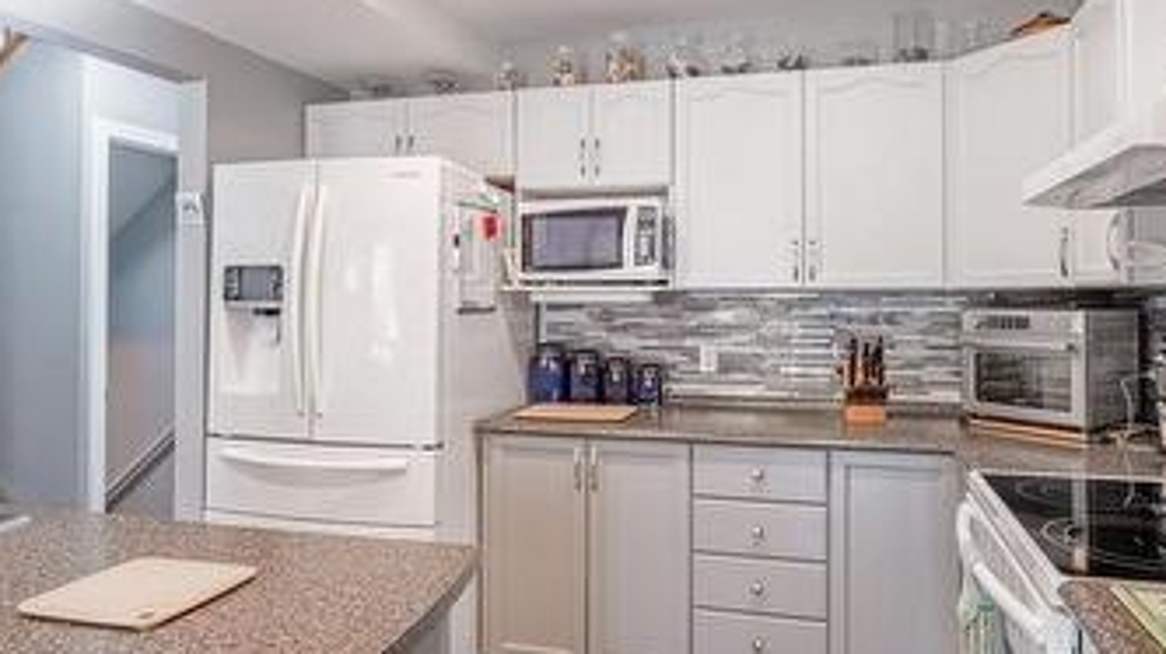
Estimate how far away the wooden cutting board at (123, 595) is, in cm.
104.7
